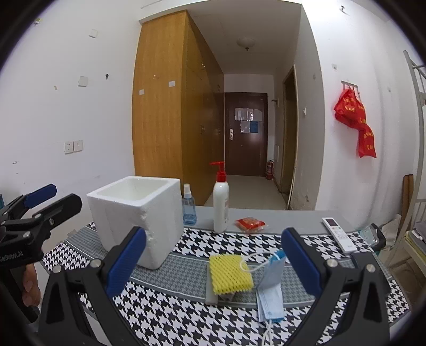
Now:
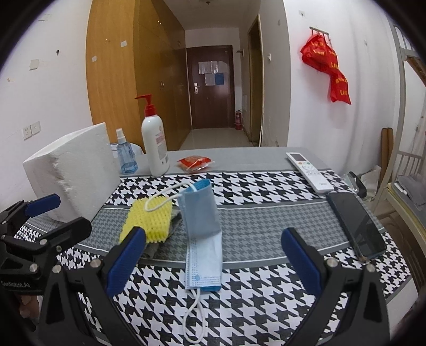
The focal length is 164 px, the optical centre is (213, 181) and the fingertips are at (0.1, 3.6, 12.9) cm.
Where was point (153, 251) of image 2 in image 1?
[231, 296]
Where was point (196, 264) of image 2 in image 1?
[266, 305]
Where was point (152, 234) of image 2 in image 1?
[243, 286]
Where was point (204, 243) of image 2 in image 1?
[269, 291]
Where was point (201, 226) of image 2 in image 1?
[269, 281]
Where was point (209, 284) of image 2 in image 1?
[277, 316]
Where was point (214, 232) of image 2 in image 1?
[275, 283]
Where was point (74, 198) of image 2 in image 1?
[153, 246]
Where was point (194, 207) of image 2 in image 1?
[273, 269]
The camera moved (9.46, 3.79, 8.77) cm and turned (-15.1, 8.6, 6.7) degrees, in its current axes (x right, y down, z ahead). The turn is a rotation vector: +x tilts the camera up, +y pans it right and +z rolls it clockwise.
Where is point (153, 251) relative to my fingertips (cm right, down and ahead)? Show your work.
Match in image 1: (231, 296)
Lens distortion: too large to triangulate
Estimated depth: about 19.4 cm
Right of the camera: about -8.0 cm
Down from the camera: about 9.5 cm
Offset = (right, down, depth) - fingertips = (-8.0, 9.5, 19.4) - (0.1, 3.6, 12.9) = (-8.1, 5.9, 6.5) cm
Between the fingers? no
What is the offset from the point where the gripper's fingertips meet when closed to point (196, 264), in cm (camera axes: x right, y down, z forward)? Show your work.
Match in image 1: (266, 305)
Lens distortion: too large to triangulate
Estimated depth: about 17.3 cm
Right of the camera: about -2.0 cm
Down from the camera: about 9.8 cm
Offset = (right, down, depth) - fingertips = (-2.0, 9.8, 17.3) - (0.1, 3.6, 12.9) = (-2.1, 6.2, 4.4) cm
Between the fingers? no
